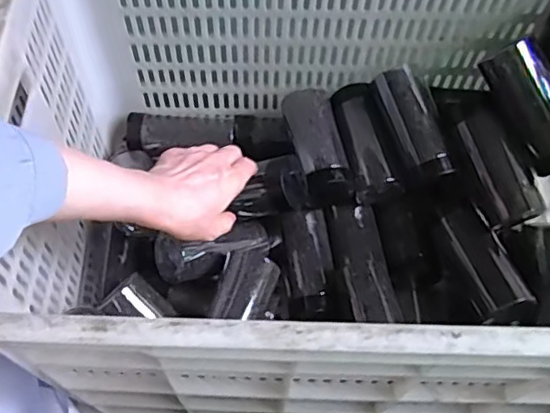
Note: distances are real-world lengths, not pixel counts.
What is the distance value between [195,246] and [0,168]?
33.4cm

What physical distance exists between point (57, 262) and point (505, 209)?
479mm

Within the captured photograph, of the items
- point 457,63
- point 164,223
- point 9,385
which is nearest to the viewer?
point 164,223

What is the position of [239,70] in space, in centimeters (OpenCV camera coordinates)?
(-4.5, -17.3, 74.7)

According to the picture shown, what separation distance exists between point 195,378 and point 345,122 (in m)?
0.378

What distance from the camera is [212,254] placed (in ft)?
2.181

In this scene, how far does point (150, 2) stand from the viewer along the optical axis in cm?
64.5

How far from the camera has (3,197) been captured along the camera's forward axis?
35.0cm

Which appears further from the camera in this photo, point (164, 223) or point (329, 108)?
point (329, 108)

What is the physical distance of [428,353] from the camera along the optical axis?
36.9 centimetres

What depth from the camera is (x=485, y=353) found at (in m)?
0.369

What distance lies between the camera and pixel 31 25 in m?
0.528

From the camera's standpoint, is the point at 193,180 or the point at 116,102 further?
the point at 116,102

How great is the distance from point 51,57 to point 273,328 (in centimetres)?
38.6

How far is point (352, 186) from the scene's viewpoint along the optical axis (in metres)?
0.687

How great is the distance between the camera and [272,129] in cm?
79.8

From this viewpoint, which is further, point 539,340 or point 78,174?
point 78,174

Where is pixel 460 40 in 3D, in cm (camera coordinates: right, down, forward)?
(21.5, -19.2, 69.5)

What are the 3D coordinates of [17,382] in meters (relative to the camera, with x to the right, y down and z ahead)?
(-0.292, 0.199, 0.656)

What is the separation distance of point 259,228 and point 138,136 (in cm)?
22.7

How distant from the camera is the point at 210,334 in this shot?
36.6 centimetres

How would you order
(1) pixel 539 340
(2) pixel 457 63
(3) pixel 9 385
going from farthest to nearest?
(2) pixel 457 63, (3) pixel 9 385, (1) pixel 539 340

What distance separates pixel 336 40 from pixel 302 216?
0.699 feet
